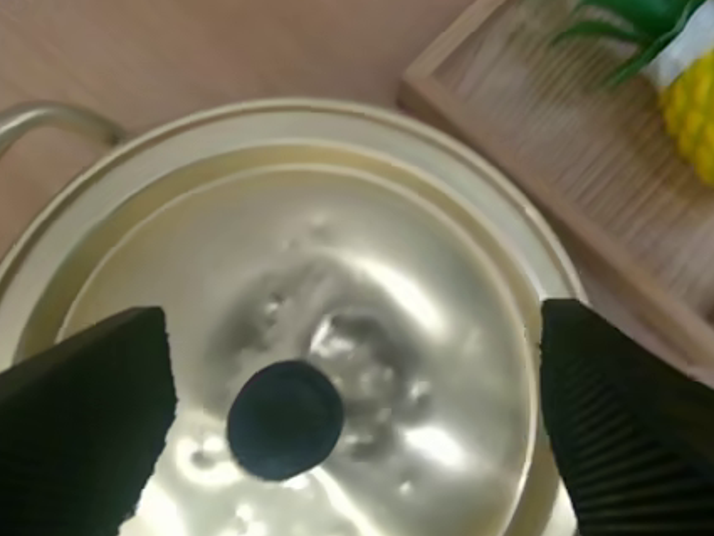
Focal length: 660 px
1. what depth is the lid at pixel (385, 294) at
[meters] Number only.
0.182
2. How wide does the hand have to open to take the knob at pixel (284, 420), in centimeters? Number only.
2.8
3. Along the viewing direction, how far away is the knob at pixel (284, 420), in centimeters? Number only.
14.7
